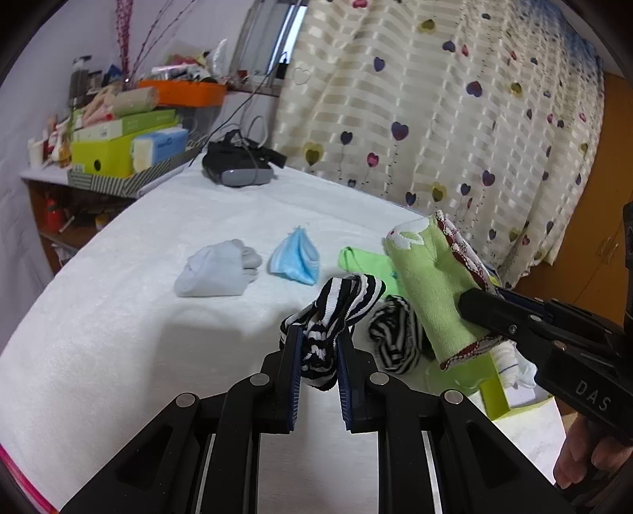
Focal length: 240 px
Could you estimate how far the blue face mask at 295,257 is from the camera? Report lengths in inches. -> It's roughly 10.9 inches from the lens.
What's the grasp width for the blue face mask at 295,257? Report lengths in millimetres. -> I'd say 51 millimetres.
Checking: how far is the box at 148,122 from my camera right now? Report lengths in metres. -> It's about 0.371 metres away.
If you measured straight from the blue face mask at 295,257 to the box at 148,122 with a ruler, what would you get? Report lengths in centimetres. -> Straight line: 47.6 centimetres.
